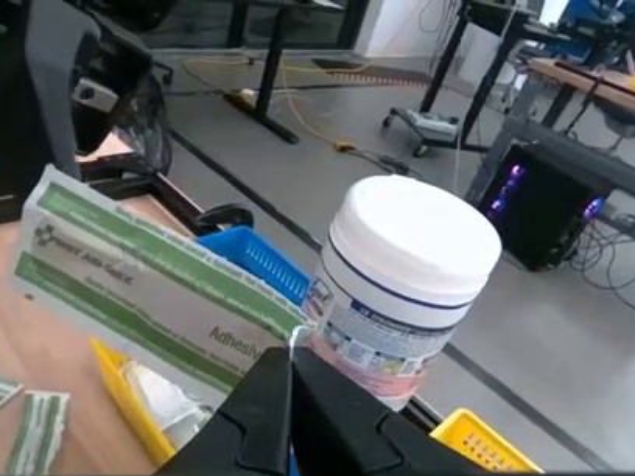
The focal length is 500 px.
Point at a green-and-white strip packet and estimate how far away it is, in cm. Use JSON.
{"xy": [154, 299], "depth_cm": 11.7}
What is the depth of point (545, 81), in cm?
273.2
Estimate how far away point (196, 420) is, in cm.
37.7
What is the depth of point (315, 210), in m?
2.525
